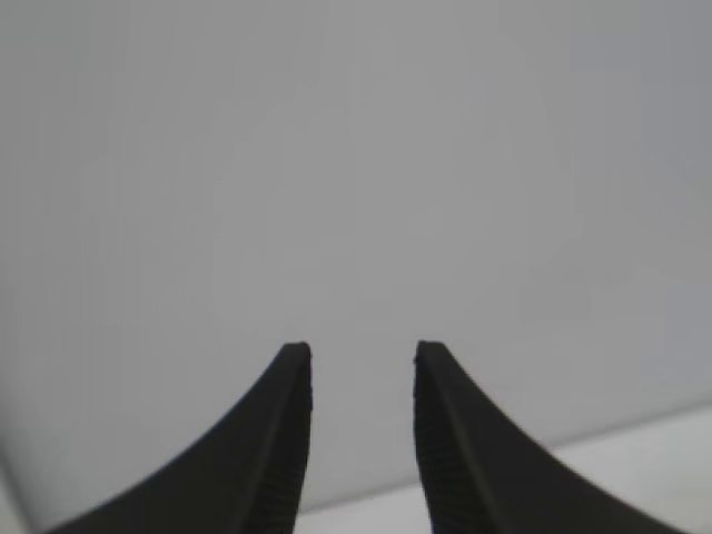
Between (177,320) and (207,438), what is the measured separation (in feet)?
1.537

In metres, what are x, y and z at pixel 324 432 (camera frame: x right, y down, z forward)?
(-0.040, 0.184, 0.588)

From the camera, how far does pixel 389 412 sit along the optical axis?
1.952 ft

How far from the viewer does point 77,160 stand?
47.2 cm

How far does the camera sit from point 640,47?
52.2 cm

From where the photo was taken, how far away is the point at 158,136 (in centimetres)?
47.7

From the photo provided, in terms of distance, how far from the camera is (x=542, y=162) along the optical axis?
21.29 inches

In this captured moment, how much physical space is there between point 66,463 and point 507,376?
443 millimetres

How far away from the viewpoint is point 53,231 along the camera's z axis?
0.485 meters

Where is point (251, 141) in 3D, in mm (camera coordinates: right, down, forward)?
(-95, -94, 490)

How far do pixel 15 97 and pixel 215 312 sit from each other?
0.234m

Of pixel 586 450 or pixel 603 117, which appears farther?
pixel 586 450

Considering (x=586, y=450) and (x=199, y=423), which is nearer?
(x=199, y=423)

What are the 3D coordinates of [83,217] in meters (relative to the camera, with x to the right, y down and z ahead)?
(-0.234, -0.029, 0.486)

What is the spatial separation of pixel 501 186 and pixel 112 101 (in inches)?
13.54

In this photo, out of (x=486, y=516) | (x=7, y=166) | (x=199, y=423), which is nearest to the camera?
(x=486, y=516)

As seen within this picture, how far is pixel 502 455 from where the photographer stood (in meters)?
0.079

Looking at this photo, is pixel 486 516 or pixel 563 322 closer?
pixel 486 516

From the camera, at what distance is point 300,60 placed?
18.80 inches

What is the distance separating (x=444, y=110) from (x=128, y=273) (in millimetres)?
312

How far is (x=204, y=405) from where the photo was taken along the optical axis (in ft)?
1.814

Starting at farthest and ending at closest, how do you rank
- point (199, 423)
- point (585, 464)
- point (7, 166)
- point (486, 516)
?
point (585, 464) → point (199, 423) → point (7, 166) → point (486, 516)

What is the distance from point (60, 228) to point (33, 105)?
10.0 centimetres
